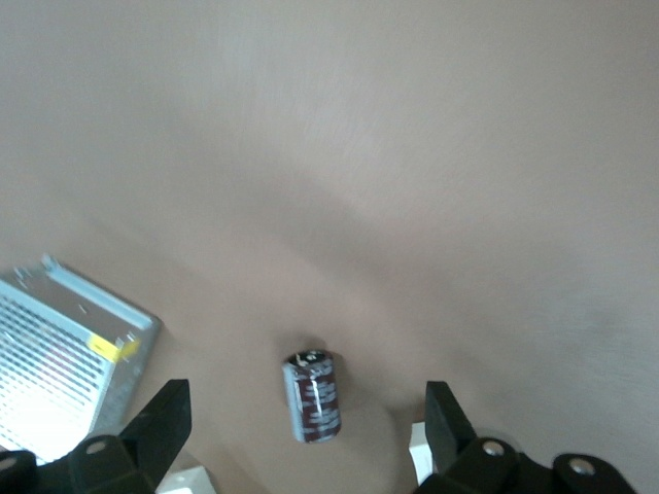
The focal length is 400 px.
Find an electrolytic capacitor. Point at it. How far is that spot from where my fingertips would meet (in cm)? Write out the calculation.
Where the fingertips would meet: at (307, 402), depth ≈ 16.4 cm
Electrolytic capacitor: at (312, 395), depth ≈ 23.4 cm
Ahead = object depth - fingertip depth = 23.4 - 16.4 = 7.0 cm
Right of the fingertips ≈ -0.2 cm
Down from the fingertips ≈ 2.2 cm
Straight-line distance = sqrt(ahead^2 + right^2 + down^2) = sqrt(7.0^2 + (-0.2)^2 + 2.2^2) = 7.3 cm
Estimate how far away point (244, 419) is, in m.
0.269
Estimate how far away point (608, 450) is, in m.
0.225
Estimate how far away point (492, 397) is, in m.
0.234
